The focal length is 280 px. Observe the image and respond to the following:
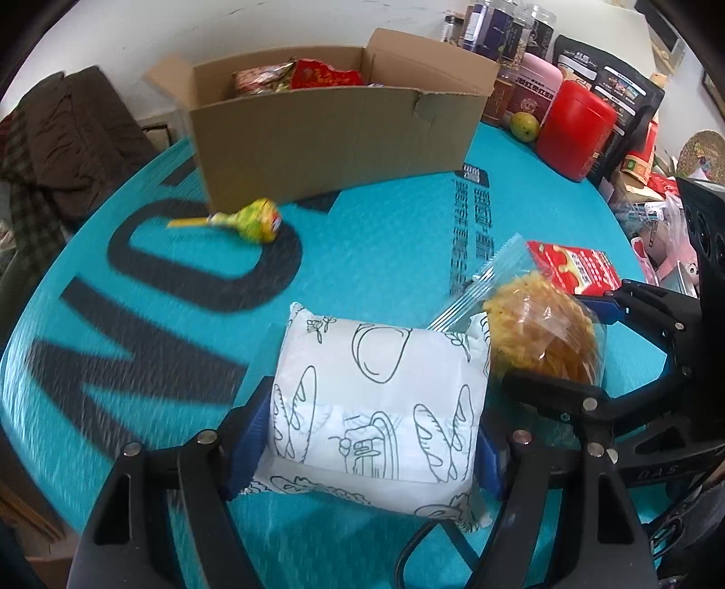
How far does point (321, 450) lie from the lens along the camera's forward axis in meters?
0.07

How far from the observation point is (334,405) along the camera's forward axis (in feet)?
0.26

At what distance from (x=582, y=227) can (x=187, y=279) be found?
1.262 ft

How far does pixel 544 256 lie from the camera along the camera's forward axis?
0.19 metres

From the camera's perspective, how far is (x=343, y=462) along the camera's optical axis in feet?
0.24

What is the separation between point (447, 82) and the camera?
199 millimetres

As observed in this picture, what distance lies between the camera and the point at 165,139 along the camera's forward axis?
58.5 cm

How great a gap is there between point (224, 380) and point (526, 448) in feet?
0.42

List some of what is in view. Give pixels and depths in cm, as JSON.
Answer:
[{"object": "white bread packet", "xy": [376, 408], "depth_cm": 7.7}]

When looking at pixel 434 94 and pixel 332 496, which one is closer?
pixel 332 496

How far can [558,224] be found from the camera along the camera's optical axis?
0.751 ft

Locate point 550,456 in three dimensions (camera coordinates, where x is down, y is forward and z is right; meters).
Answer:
(0.043, 0.058, 0.054)

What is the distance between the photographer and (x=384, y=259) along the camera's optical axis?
170 mm

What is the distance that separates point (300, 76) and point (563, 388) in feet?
1.20

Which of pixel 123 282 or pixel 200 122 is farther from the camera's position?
pixel 123 282

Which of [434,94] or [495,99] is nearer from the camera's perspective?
[434,94]

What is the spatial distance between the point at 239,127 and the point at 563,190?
1.257 ft

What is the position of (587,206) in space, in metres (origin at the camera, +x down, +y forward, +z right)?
(-0.141, 0.276, 0.317)
